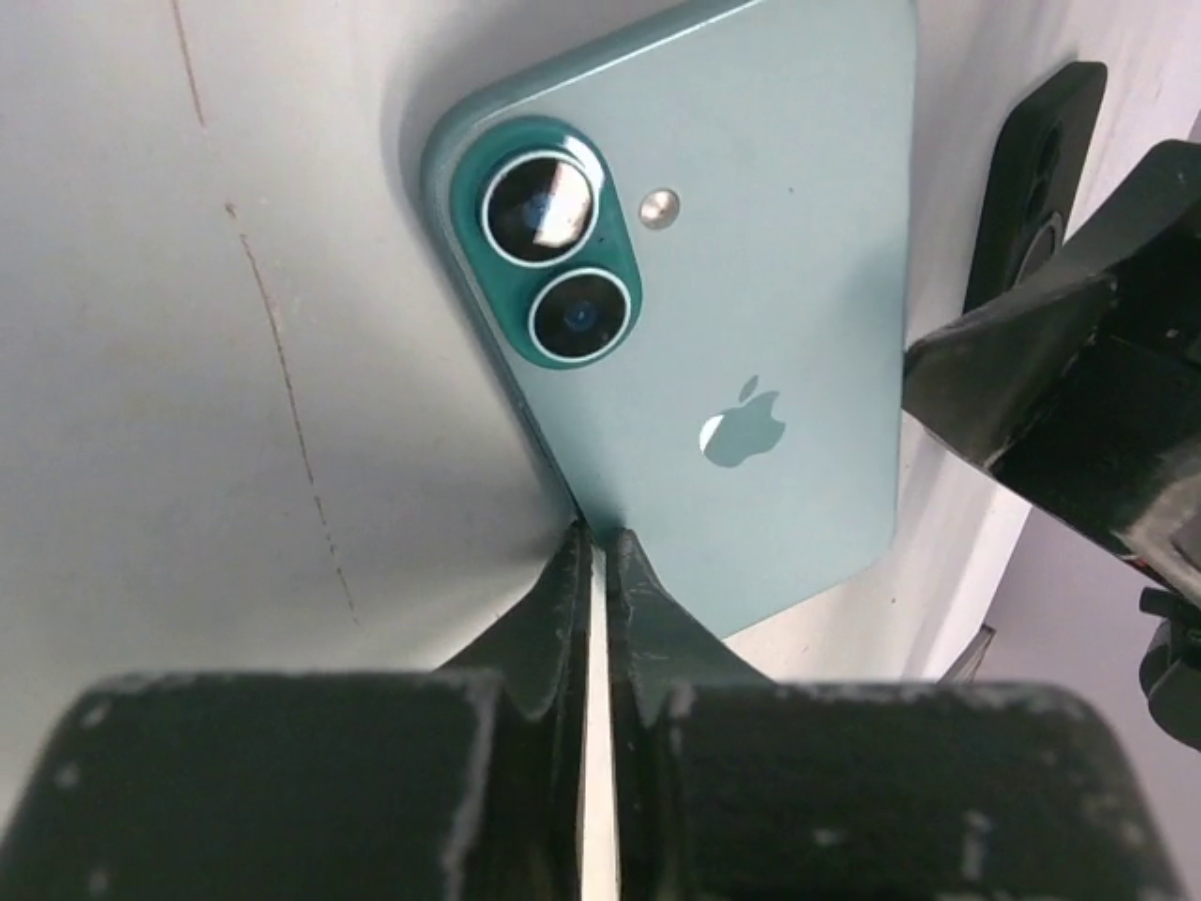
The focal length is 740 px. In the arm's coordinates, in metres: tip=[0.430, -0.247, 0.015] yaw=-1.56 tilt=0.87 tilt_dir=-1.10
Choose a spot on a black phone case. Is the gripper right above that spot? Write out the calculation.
Black phone case: at (1040, 154)
Spot straight below the gripper: (575, 530)
Gap right in the picture ≈ 0.214 m
Gap up in the picture ≈ 0.052 m
Picture right, in the arm's axes = (cos(yaw), sin(yaw)) = (cos(-1.56), sin(-1.56)) = (0.011, -1.000)
Picture up, in the arm's axes = (-sin(yaw), cos(yaw)) = (1.000, 0.011)
Move = gap right * picture right + gap up * picture up = 0.214 * (0.011, -1.000) + 0.052 * (1.000, 0.011) = (0.054, -0.213) m
New position = tip + move = (0.430, -0.247) + (0.054, -0.213) = (0.484, -0.460) m
Length of the move = sqrt(0.054^2 + (-0.213)^2) = 0.220 m
Lined up (within 0.02 m)? 0.220 >= 0.02, so no
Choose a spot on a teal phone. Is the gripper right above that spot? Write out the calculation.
Teal phone: at (668, 211)
Spot straight below the gripper: (575, 530)
Gap right in the picture ≈ 0.004 m
Gap up in the picture ≈ 0.067 m
Picture right, in the arm's axes = (cos(yaw), sin(yaw)) = (cos(-1.56), sin(-1.56)) = (0.011, -1.000)
Picture up, in the arm's axes = (-sin(yaw), cos(yaw)) = (1.000, 0.011)
Move = gap right * picture right + gap up * picture up = 0.004 * (0.011, -1.000) + 0.067 * (1.000, 0.011) = (0.067, -0.003) m
New position = tip + move = (0.430, -0.247) + (0.067, -0.003) = (0.497, -0.250) m
Length of the move = sqrt(0.067^2 + (-0.003)^2) = 0.067 m
Lined up (within 0.02 m)? 0.067 >= 0.02, so no
